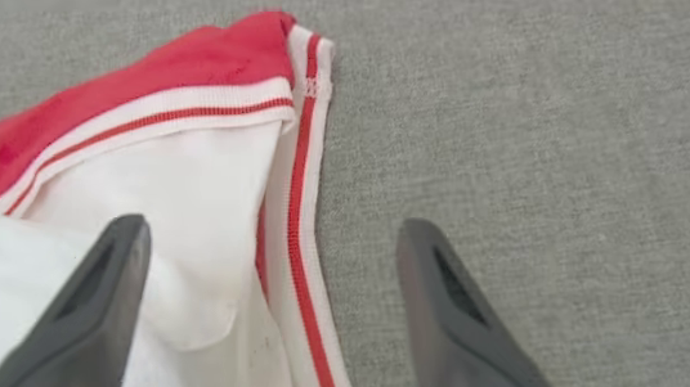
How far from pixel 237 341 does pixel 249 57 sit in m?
0.08

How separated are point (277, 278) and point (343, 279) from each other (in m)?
0.02

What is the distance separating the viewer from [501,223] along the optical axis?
6.81 inches

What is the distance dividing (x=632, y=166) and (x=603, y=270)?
32mm

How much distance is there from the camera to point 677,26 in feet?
0.65

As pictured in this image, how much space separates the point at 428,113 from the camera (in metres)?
0.19

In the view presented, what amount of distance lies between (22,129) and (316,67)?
94 millimetres

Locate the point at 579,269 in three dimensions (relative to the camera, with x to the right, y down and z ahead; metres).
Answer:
(0.058, 0.019, 0.166)

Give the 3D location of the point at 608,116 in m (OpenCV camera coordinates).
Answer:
(0.073, -0.022, 0.184)

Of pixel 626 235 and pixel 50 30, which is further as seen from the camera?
pixel 50 30

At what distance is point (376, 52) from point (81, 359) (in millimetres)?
149

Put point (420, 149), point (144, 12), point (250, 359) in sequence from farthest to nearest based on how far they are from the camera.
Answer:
point (144, 12), point (420, 149), point (250, 359)

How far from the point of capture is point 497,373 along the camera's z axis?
0.08 metres

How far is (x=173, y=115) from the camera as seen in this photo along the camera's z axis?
176 mm

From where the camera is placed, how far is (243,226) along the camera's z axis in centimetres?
16.4

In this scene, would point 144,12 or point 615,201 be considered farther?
point 144,12

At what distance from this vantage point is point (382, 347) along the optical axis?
163 mm

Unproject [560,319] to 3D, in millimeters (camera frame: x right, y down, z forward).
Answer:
(51, 30, 161)

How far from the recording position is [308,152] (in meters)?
0.19

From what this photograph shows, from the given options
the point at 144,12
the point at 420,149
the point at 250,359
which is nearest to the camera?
the point at 250,359

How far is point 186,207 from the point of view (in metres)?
0.17

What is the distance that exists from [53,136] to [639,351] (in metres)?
0.17
